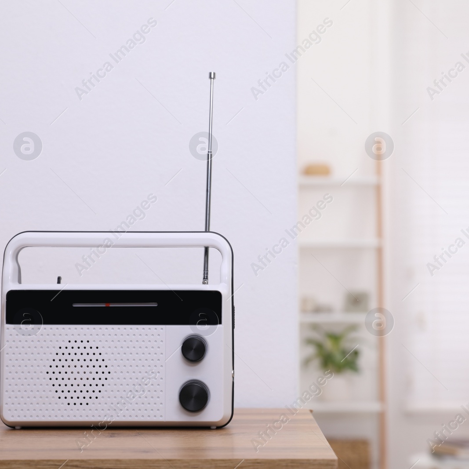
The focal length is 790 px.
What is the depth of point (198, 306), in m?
0.82
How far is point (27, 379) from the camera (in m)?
0.81
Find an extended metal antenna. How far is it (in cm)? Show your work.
Location: (208, 181)
Edge pixels: (206, 282), (212, 71)
Size in pixels = sqrt((212 - 206)**2 + (282 - 71)**2) = 211 px
Actual size ~ 24.1 cm
Distance from the camera = focal length * actual size / size in pixels = 790 * 24.1 / 211 = 90.2 cm
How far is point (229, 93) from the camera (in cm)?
96.0
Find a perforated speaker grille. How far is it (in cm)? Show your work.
Location: (84, 373)
Edge pixels: (3, 375), (162, 372)
Size in pixels = sqrt((162 - 3)**2 + (375 - 372)**2) = 159 px
Actual size ~ 16.4 cm
Distance from the camera = focal length * actual size / size in pixels = 790 * 16.4 / 159 = 81.5 cm
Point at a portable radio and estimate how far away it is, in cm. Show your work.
Location: (118, 339)
Edge pixels: (2, 359), (233, 320)
Size in pixels = sqrt((233 - 2)**2 + (359 - 320)**2) = 234 px
Actual size ~ 24.2 cm
Distance from the camera = focal length * actual size / size in pixels = 790 * 24.2 / 234 = 81.7 cm
